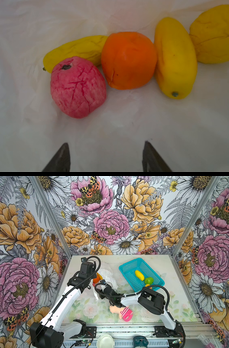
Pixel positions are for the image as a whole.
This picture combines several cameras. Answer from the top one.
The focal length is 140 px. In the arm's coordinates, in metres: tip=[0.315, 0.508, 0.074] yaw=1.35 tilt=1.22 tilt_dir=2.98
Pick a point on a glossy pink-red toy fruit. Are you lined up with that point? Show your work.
Glossy pink-red toy fruit: at (78, 87)
Going straight down, the gripper lands at: (115, 169)
Gap right in the picture ≈ -0.031 m
Gap up in the picture ≈ 0.063 m
Picture right, in the arm's axes = (cos(yaw), sin(yaw)) = (cos(1.35), sin(1.35)) = (0.219, 0.976)
Picture up, in the arm's axes = (-sin(yaw), cos(yaw)) = (-0.976, 0.219)
Move = gap right × picture right + gap up × picture up = -0.031 × (0.219, 0.976) + 0.063 × (-0.976, 0.219) = (-0.068, -0.016) m
Target = tip + move = (0.315, 0.508) + (-0.068, -0.016) = (0.247, 0.492) m
Length of the move = √((-0.068)² + (-0.016)²) = 0.070 m
Lined up (within 0.02 m)? 0.070 ≥ 0.02, so no
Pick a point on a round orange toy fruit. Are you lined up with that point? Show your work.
Round orange toy fruit: at (128, 60)
Going straight down, the gripper lands at: (115, 169)
Gap right in the picture ≈ 0.027 m
Gap up in the picture ≈ 0.091 m
Picture right, in the arm's axes = (cos(yaw), sin(yaw)) = (cos(1.35), sin(1.35)) = (0.219, 0.976)
Picture up, in the arm's axes = (-sin(yaw), cos(yaw)) = (-0.976, 0.219)
Move = gap right × picture right + gap up × picture up = 0.027 × (0.219, 0.976) + 0.091 × (-0.976, 0.219) = (-0.083, 0.046) m
Target = tip + move = (0.315, 0.508) + (-0.083, 0.046) = (0.232, 0.554) m
Length of the move = √((-0.083)² + 0.046²) = 0.095 m
Lined up (within 0.02 m)? 0.095 ≥ 0.02, so no
